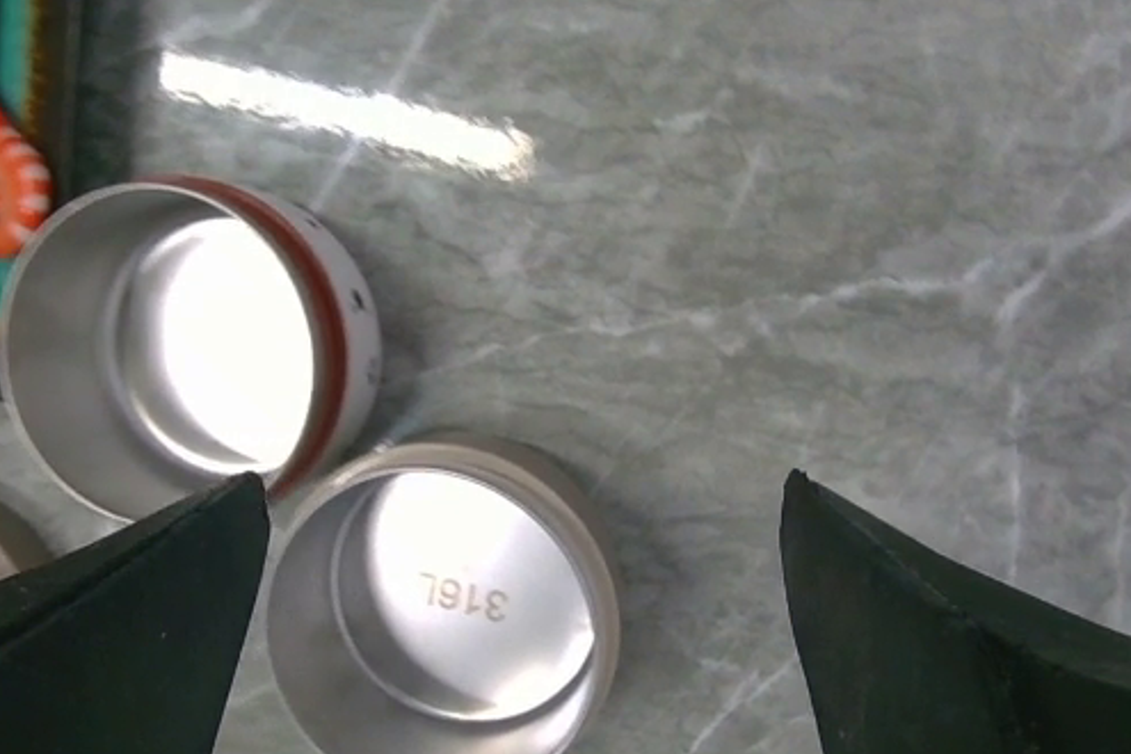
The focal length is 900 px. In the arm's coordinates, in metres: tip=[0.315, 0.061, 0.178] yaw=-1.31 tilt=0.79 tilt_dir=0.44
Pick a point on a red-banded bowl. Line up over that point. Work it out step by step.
Red-banded bowl: at (179, 348)
Where the gripper would land: (625, 392)
Offset right in the picture ≈ -0.166 m
Offset up in the picture ≈ 0.015 m
Picture right, in the arm's axes = (cos(yaw), sin(yaw)) = (cos(-1.31), sin(-1.31)) = (0.258, -0.966)
Picture up, in the arm's axes = (-sin(yaw), cos(yaw)) = (0.966, 0.258)
Move = offset right · picture right + offset up · picture up = -0.166 · (0.258, -0.966) + 0.015 · (0.966, 0.258) = (-0.028, 0.164) m
Goal = tip + move = (0.315, 0.061) + (-0.028, 0.164) = (0.287, 0.225) m
Distance to move = √((-0.028)² + 0.164²) = 0.166 m
Lined up to begin with (within 0.02 m)? 0.166 ≥ 0.02, so no
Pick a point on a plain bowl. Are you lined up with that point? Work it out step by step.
Plain bowl: at (444, 622)
Where the gripper would land: (625, 392)
Offset right in the picture ≈ -0.065 m
Offset up in the picture ≈ -0.084 m
Picture right, in the arm's axes = (cos(yaw), sin(yaw)) = (cos(-1.31), sin(-1.31)) = (0.258, -0.966)
Picture up, in the arm's axes = (-sin(yaw), cos(yaw)) = (0.966, 0.258)
Move = offset right · picture right + offset up · picture up = -0.065 · (0.258, -0.966) + (-0.084) · (0.966, 0.258) = (-0.098, 0.041) m
Goal = tip + move = (0.315, 0.061) + (-0.098, 0.041) = (0.217, 0.102) m
Distance to move = √((-0.098)² + 0.041²) = 0.106 m
Lined up (within 0.02 m)? 0.106 ≥ 0.02, so no
